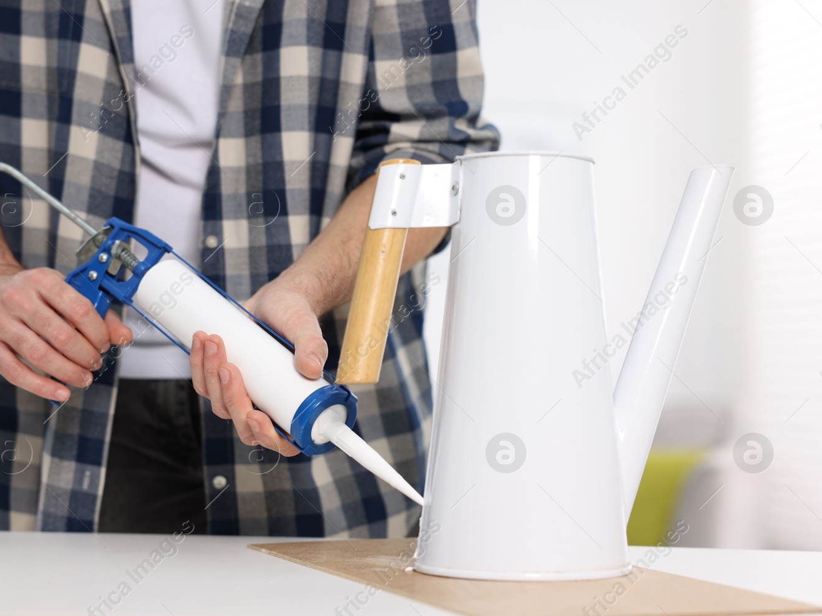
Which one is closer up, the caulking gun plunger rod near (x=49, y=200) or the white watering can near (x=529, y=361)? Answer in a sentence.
Between the caulking gun plunger rod near (x=49, y=200) and the white watering can near (x=529, y=361), the one closer to the camera is the white watering can.
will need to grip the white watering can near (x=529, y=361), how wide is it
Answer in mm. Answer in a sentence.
The white watering can near (x=529, y=361) has a width of 288 mm.
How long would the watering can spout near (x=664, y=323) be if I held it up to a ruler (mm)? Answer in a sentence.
The estimated length of the watering can spout near (x=664, y=323) is 260 mm.
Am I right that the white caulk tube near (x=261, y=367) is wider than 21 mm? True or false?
true
